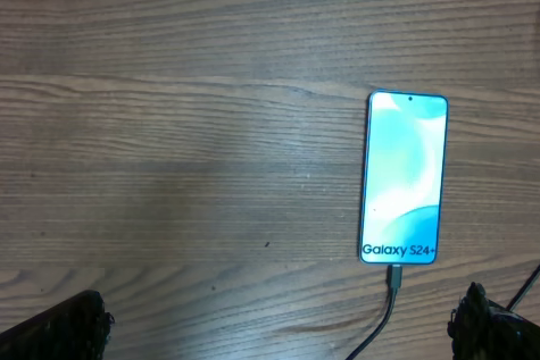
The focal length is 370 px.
**so is the charger at 393,278 left of the tool tip or what
Write 1 for yes and 0 for no.**
0

**Depth of the charger at 393,278 from the viewer?**
approximately 13.6 inches

